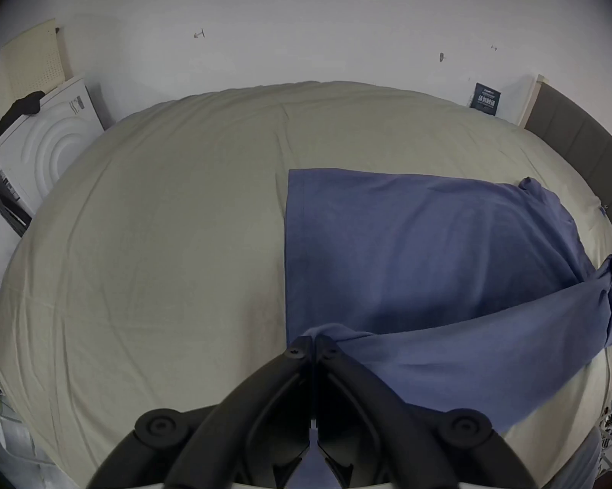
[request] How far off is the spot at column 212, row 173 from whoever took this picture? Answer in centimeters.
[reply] Roughly 30.5 centimeters.
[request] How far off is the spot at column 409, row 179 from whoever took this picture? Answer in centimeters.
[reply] Roughly 27.8 centimeters.
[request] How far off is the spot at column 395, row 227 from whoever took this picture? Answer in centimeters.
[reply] Roughly 22.8 centimeters.
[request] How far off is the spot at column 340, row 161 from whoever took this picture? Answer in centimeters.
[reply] Roughly 31.1 centimeters.
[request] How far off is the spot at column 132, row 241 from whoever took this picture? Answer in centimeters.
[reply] Roughly 23.8 centimeters.
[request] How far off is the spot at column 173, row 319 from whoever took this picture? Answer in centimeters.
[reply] Roughly 18.1 centimeters.
